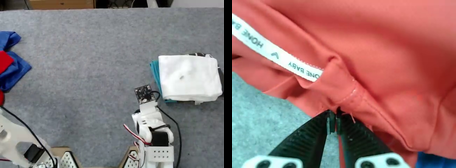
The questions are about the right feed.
Prompt: does the spot at pixel (326, 151) exceed 0.06 m in distance from the camera
Response: yes

Prompt: Please tell me whether the spot at pixel (250, 109) or the spot at pixel (380, 145) is farther from the camera.
Response: the spot at pixel (250, 109)

Prompt: How far back from the lens is the spot at pixel (283, 116)?
Response: 0.139 m

Prompt: Camera-to-spot at pixel (280, 124) range?
Response: 0.139 m

Prompt: Could you estimate how far the spot at pixel (255, 117) is from the camera?
Response: 0.141 m

Prompt: Looking at this photo, what's the depth of the spot at pixel (241, 97)?
Response: 0.142 m

